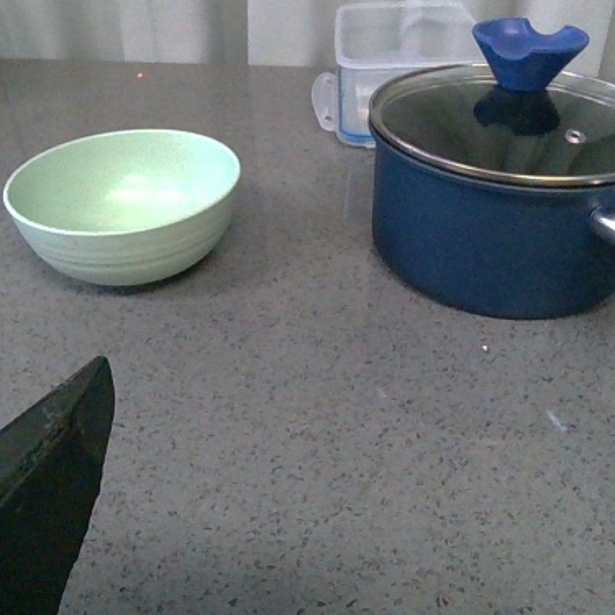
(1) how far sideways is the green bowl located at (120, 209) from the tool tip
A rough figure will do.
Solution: Left 138 millimetres.
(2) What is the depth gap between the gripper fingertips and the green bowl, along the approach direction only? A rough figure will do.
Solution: Approximately 305 millimetres.
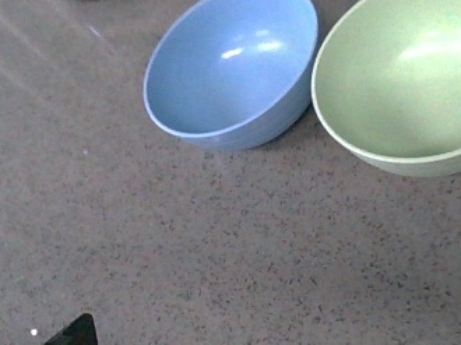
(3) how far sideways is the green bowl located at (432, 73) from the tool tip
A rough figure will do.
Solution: Right 97 millimetres.
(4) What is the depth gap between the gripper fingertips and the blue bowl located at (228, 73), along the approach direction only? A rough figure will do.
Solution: Approximately 351 millimetres.
